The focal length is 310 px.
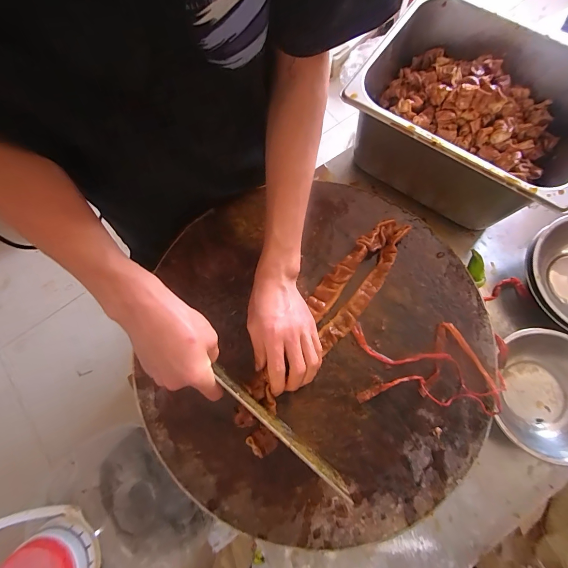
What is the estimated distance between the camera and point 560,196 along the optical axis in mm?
373

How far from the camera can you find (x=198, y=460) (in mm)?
373

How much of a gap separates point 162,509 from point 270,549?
0.549 ft

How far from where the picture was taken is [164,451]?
378mm

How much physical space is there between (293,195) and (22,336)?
1.530 m

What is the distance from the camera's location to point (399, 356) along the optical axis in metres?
0.392

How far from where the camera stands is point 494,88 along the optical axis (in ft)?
1.472

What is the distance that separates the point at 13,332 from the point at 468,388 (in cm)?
169.3

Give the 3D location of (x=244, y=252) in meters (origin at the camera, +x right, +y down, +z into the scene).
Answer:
(-0.057, -0.046, 0.449)

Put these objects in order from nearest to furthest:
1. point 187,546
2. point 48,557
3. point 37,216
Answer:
point 37,216, point 48,557, point 187,546

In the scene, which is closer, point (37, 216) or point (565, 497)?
point (37, 216)

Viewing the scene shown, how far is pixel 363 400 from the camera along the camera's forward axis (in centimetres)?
38.5

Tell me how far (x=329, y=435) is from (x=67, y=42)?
444mm

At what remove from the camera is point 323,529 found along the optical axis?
0.351 meters

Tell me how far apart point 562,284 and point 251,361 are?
1.703 ft

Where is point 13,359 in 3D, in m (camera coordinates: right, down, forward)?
(-1.138, 0.318, 1.314)

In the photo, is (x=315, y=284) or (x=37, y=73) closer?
(x=37, y=73)

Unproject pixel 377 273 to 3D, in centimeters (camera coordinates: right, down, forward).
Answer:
(12.4, -1.4, 41.4)

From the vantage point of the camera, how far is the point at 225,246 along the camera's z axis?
0.453 m

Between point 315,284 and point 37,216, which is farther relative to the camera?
point 315,284

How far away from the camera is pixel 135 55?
0.839 ft

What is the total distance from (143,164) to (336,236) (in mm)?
259

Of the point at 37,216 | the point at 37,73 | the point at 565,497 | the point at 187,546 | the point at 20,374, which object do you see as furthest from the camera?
the point at 20,374
